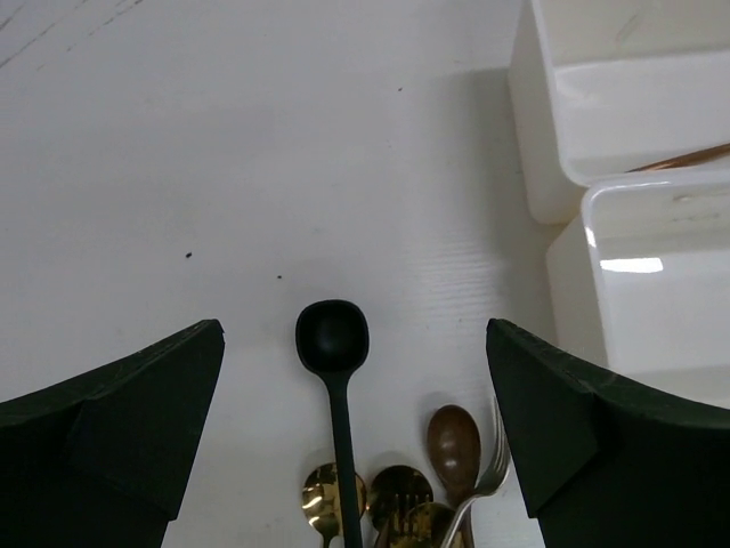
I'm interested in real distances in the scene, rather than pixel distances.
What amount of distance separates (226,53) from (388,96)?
0.437 ft

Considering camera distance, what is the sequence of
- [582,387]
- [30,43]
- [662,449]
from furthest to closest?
[30,43] > [582,387] > [662,449]

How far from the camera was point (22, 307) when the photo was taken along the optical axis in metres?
0.315

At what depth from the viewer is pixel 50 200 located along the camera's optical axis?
33.0 cm

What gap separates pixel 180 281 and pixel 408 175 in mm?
178

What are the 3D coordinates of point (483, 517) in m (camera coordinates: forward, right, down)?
(0.272, 0.071, 0.146)

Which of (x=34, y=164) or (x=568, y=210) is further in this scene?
(x=34, y=164)

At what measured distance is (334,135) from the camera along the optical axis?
0.328 metres

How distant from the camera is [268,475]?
0.931ft

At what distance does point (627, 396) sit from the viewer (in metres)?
0.080

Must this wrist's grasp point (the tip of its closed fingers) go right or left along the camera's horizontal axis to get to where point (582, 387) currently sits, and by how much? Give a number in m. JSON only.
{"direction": "right", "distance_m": 0.047}

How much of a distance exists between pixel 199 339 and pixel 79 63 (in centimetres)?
34.2

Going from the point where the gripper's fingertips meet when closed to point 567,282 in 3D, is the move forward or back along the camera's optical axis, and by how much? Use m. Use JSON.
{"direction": "forward", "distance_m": 0.101}

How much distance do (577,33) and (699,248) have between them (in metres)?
0.163

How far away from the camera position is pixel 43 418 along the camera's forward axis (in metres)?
0.071

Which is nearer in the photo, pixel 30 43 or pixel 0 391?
pixel 0 391

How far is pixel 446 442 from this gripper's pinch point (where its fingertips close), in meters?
0.151

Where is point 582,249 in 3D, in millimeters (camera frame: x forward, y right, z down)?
(216, 104, -15)

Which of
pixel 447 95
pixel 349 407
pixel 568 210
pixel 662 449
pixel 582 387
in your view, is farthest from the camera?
pixel 447 95

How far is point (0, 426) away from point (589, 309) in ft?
0.721

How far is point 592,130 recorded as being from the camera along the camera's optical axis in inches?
12.30

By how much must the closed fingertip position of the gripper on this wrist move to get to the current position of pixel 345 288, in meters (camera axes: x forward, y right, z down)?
(0.156, -0.010, -0.011)

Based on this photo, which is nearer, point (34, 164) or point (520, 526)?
point (520, 526)

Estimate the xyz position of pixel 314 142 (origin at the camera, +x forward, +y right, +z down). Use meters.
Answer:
(0.328, -0.040, -0.102)

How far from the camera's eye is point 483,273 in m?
0.302

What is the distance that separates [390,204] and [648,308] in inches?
7.16

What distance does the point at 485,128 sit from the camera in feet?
1.059
